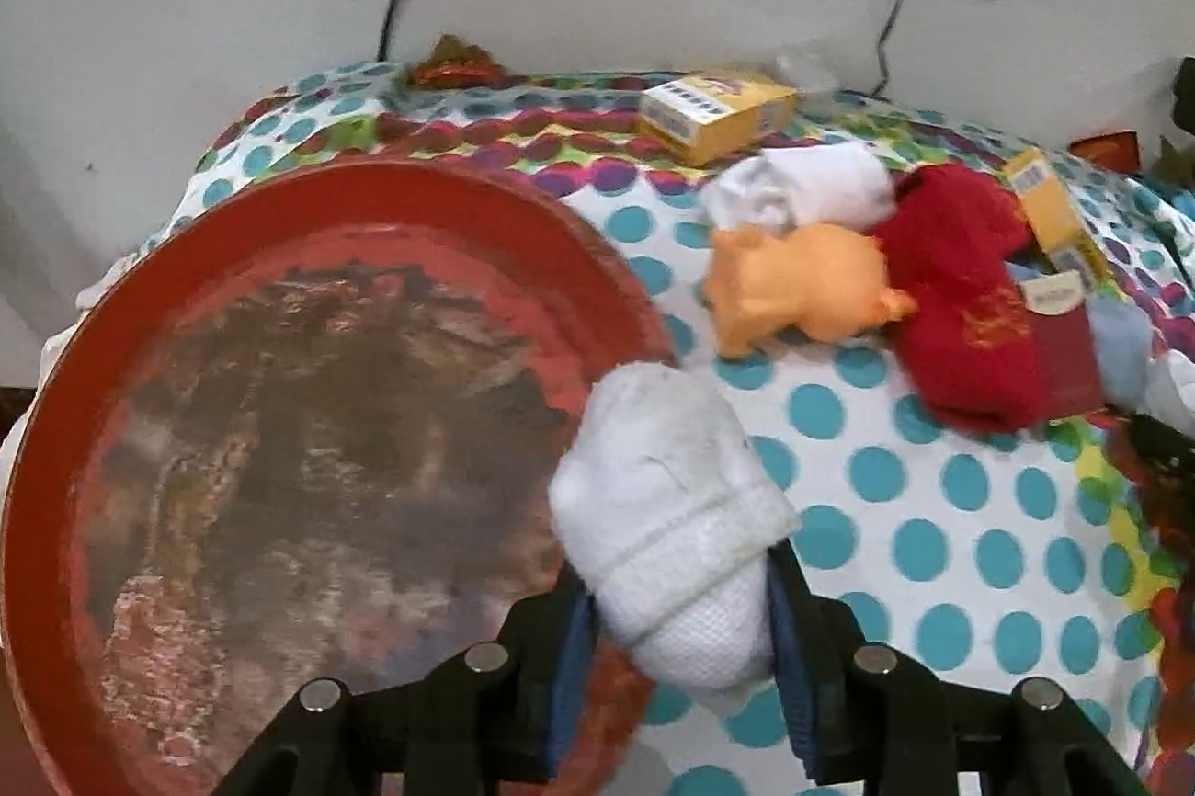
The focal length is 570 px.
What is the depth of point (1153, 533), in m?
0.193
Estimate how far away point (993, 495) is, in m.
0.201
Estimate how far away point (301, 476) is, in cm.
18.0
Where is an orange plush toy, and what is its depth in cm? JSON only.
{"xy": [818, 280], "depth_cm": 20.4}
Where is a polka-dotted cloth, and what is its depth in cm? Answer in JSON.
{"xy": [1002, 559], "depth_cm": 18.6}
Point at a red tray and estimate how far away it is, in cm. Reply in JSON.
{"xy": [287, 455], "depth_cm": 18.4}
